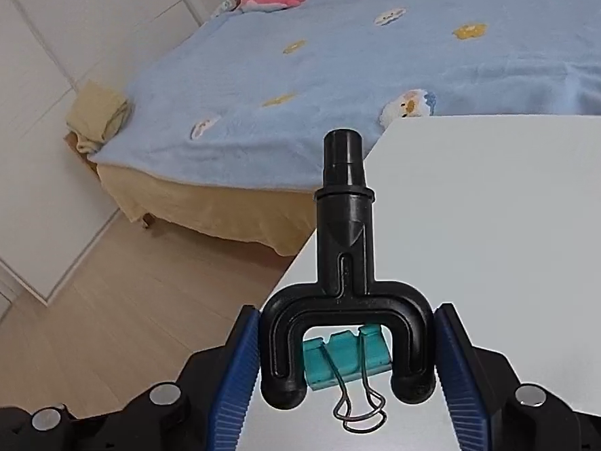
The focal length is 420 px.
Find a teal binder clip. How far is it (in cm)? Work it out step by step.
Position in the image: (345, 356)
Edges: (304, 367), (387, 346)
Size in pixels = sqrt((387 - 304)**2 + (367 - 346)**2) = 86 px
Physical size ~ 2.4 cm
Depth = focal length * physical size / size in pixels = 420 * 2.4 / 86 = 11.7 cm
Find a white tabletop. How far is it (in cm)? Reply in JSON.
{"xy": [581, 248], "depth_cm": 22.4}
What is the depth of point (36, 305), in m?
1.78
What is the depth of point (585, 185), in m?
0.25
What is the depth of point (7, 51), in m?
1.42
